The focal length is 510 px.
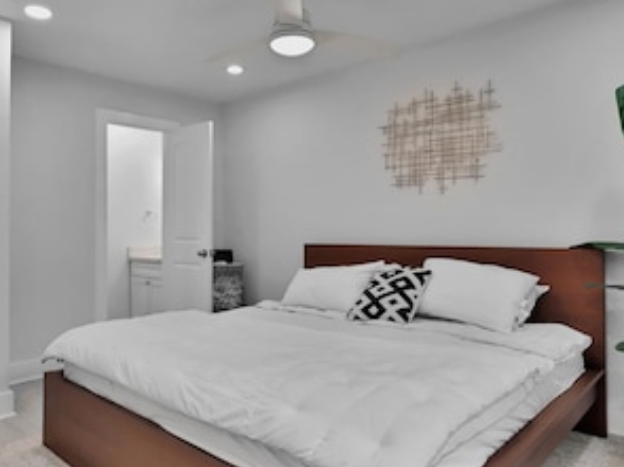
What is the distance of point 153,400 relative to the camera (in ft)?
6.34

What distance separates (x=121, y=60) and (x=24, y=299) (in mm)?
1951

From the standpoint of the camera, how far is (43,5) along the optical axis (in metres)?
2.80

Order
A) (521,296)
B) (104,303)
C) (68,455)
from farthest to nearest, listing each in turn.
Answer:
(104,303) > (521,296) > (68,455)

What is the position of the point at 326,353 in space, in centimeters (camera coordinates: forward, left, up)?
(219, -5, -51)

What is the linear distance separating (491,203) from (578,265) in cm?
63

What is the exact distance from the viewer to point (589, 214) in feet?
9.71

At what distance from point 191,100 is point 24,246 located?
2.02 meters

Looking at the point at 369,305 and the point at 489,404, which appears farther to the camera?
the point at 369,305

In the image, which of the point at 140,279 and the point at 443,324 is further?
the point at 140,279

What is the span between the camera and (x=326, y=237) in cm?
419

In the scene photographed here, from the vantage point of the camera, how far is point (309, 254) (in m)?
4.17

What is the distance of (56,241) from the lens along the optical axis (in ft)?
12.8

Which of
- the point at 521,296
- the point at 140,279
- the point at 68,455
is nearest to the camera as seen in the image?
the point at 68,455

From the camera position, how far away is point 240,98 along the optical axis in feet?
16.0

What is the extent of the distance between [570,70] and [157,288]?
391 cm

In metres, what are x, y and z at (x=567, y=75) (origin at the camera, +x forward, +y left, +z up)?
(3.02, -1.45, 0.91)

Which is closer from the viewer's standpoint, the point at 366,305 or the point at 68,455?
the point at 68,455

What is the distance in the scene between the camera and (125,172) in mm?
5675

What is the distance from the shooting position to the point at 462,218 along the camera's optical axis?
347 centimetres

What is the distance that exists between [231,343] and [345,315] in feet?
3.38

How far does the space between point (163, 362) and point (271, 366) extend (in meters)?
0.43

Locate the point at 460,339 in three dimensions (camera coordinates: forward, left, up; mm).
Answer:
(2623, -723, -526)
